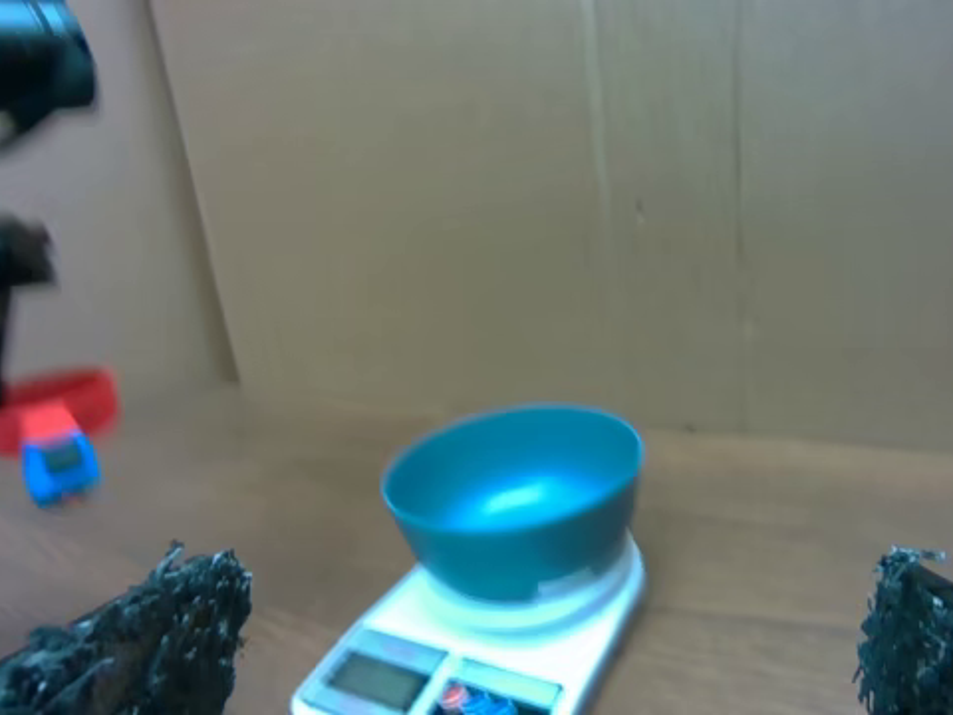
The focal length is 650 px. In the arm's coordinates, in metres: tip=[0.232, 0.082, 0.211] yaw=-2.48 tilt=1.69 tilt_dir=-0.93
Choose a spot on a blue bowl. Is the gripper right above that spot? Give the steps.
Blue bowl: at (511, 489)
Where the gripper would land: below the picture
Offset right in the picture: about -0.060 m
Offset up in the picture: about 0.354 m
Picture right, in the arm's axes = (cos(yaw), sin(yaw)) = (cos(-2.48), sin(-2.48)) = (-0.789, -0.614)
Picture up, in the arm's axes = (-sin(yaw), cos(yaw)) = (0.614, -0.789)
Move = offset right * picture right + offset up * picture up = -0.060 * (-0.789, -0.614) + 0.354 * (0.614, -0.789) = (0.265, -0.242) m
New position = tip + move = (0.232, 0.082) + (0.265, -0.242) = (0.497, -0.160) m
Distance to move = sqrt(0.265^2 + (-0.242)^2) = 0.359 m
Lined up (within 0.02 m)? 0.359 >= 0.02, so no
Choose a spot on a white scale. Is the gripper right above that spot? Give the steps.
White scale: at (443, 654)
Where the gripper would land: below the picture
Offset right in the picture: about -0.092 m
Offset up in the picture: about 0.220 m
Picture right, in the arm's axes = (cos(yaw), sin(yaw)) = (cos(-2.48), sin(-2.48)) = (-0.789, -0.614)
Picture up, in the arm's axes = (-sin(yaw), cos(yaw)) = (0.614, -0.789)
Move = offset right * picture right + offset up * picture up = -0.092 * (-0.789, -0.614) + 0.220 * (0.614, -0.789) = (0.208, -0.117) m
New position = tip + move = (0.232, 0.082) + (0.208, -0.117) = (0.440, -0.035) m
Distance to move = sqrt(0.208^2 + (-0.117)^2) = 0.239 m
Lined up (within 0.02 m)? 0.239 >= 0.02, so no
